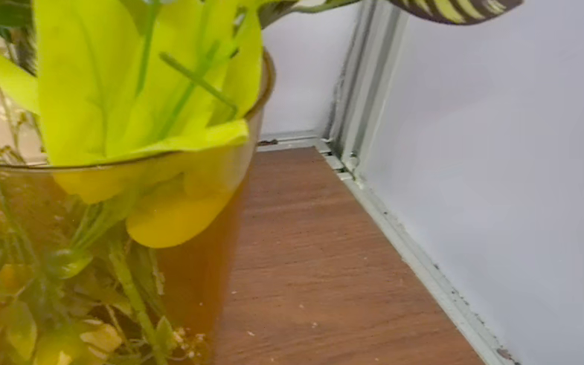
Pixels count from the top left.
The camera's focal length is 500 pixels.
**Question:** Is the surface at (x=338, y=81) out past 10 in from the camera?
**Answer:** yes

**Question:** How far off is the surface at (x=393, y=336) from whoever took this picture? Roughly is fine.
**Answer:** Estimated at 35 cm.

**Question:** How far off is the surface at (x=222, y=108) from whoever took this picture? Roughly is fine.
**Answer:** I'd estimate 17 cm.

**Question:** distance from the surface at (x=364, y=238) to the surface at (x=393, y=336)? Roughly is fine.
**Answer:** About 10 cm apart.

